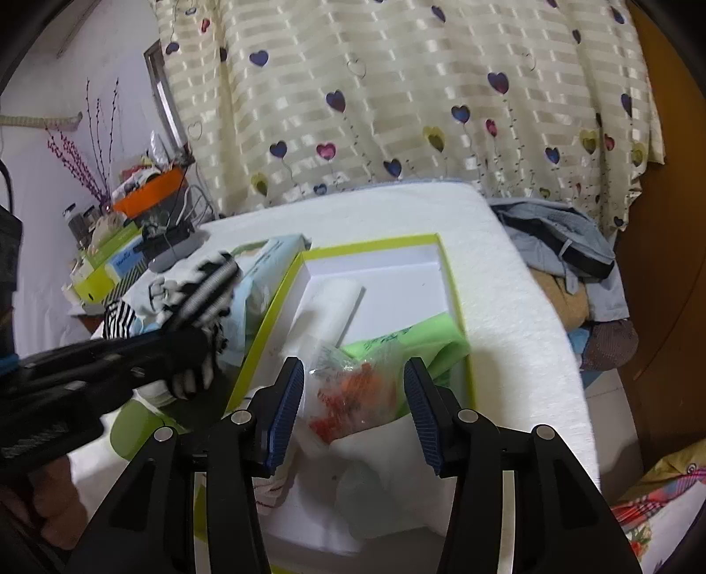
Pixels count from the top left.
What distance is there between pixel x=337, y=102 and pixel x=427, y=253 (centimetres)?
54.3 cm
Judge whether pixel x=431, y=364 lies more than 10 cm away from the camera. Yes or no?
yes
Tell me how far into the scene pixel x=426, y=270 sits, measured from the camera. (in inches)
10.6 in
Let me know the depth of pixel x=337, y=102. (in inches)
22.1 in
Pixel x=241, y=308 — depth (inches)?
8.1 in
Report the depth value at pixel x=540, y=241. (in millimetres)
464 mm
